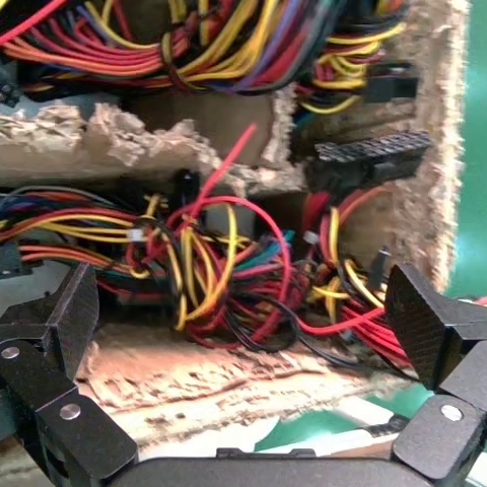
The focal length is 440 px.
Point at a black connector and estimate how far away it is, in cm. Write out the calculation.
Position in the image: (365, 162)
Edge pixels: (306, 174), (422, 156)
Size in pixels = sqrt((422 - 306)^2 + (174 - 156)^2) = 117 px
Actual size ≈ 4.7 cm
Depth = focal length * actual size / size in pixels = 440 * 4.7 / 117 = 17.7 cm
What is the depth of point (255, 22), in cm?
14.7
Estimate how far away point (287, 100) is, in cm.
17.2
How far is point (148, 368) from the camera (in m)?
0.153
